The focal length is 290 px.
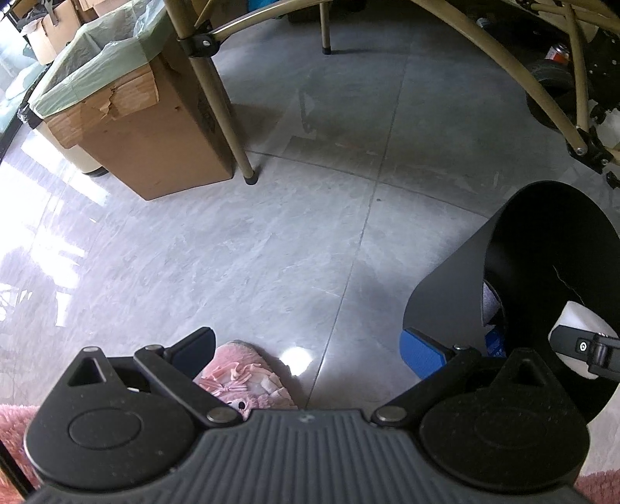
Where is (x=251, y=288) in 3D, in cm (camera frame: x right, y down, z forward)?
(-9.3, 4.8, 46.5)

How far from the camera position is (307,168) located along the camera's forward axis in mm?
512

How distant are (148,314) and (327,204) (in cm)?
38.3

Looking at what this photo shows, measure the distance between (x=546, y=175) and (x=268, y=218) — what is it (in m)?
0.615

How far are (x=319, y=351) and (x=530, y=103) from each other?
0.739m

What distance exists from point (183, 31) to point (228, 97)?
38.0 cm

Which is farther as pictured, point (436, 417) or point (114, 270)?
point (114, 270)

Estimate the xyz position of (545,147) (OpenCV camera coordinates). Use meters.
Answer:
(0.574, -0.270, 0.482)

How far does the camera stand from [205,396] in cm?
6.8

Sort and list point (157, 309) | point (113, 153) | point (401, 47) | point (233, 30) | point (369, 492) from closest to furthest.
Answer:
1. point (369, 492)
2. point (233, 30)
3. point (113, 153)
4. point (157, 309)
5. point (401, 47)

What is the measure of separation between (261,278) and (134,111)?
1.050 feet

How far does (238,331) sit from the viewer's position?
0.448 meters

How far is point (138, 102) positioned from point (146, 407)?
35.4 cm

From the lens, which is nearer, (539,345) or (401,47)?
(539,345)

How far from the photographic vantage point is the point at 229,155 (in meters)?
0.497

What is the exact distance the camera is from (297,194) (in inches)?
19.70

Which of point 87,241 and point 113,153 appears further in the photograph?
point 87,241

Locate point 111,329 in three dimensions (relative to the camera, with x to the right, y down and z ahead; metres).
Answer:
(-0.393, 0.141, 0.468)

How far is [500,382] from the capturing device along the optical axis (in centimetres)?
6.6

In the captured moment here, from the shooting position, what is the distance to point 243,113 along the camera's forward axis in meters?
0.566

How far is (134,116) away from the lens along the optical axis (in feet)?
0.999

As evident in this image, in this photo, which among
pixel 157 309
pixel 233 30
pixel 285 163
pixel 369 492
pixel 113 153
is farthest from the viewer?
pixel 285 163

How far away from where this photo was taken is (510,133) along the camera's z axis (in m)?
0.498
